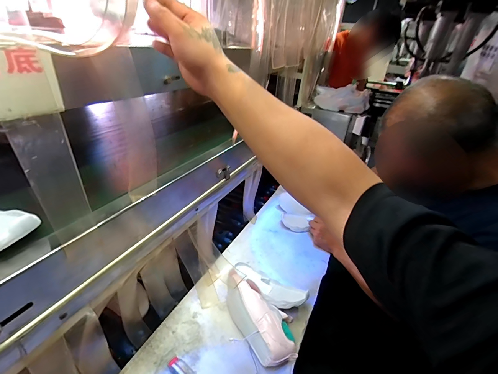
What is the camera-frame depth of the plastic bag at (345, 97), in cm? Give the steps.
Edges: (313, 98), (369, 105)
Physical size parallel to the image plane ≈ 25.9 cm
Apparent size = √((369 - 313)² + (105 - 98)²) = 56 px
Focal length ≈ 260 px
Depth = focal length · physical size / apparent size = 260 · 25.9 / 56 = 120.2 cm
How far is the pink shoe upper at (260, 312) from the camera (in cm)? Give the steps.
Edges: (229, 272), (288, 360)
Physical size parallel to the image plane ≈ 24.1 cm
Apparent size = √((288 - 229)² + (360 - 272)²) = 106 px
Depth = focal length · physical size / apparent size = 260 · 24.1 / 106 = 59.1 cm
